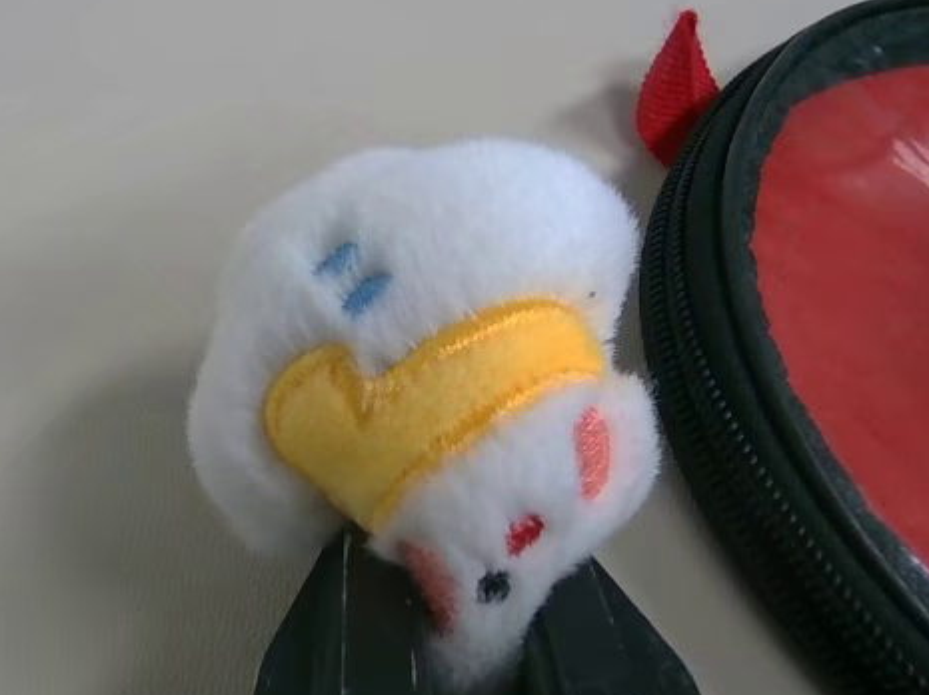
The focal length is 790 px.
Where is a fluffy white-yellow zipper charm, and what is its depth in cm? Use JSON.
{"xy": [424, 422], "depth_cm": 6.7}
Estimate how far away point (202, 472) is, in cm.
8.0
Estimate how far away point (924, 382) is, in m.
0.126
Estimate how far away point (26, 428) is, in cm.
11.5
